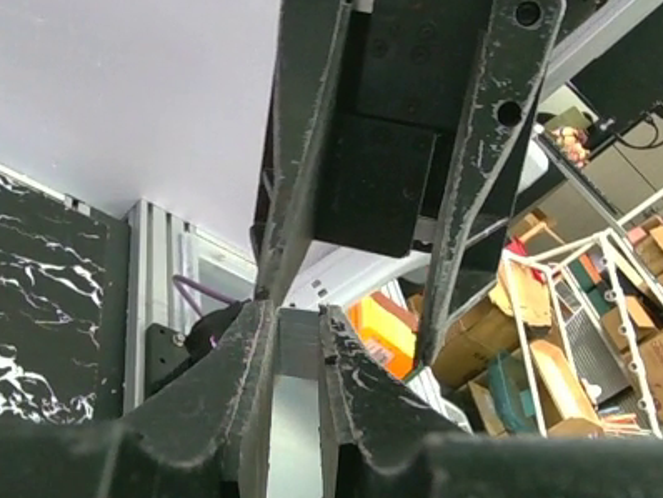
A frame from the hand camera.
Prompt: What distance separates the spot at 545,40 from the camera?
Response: ~7.9 inches.

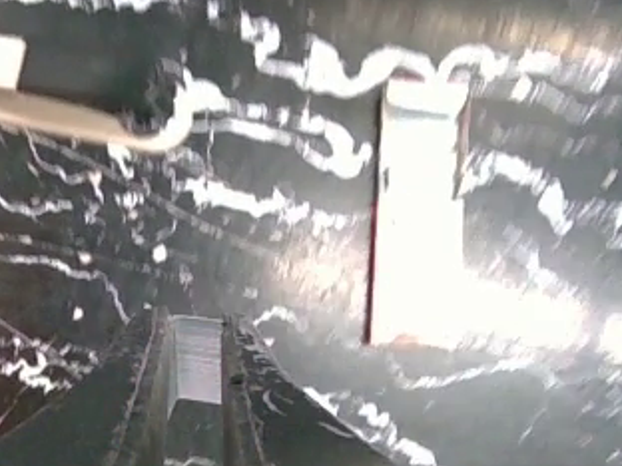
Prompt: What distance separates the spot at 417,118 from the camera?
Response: ~15.1 inches.

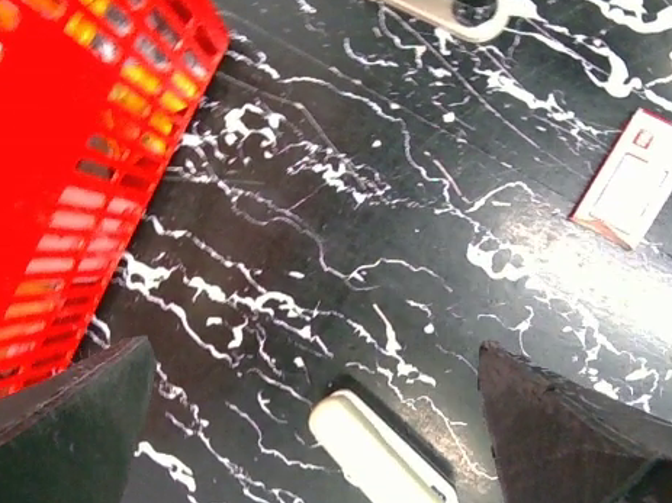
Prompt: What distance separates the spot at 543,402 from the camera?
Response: ~4.1 inches.

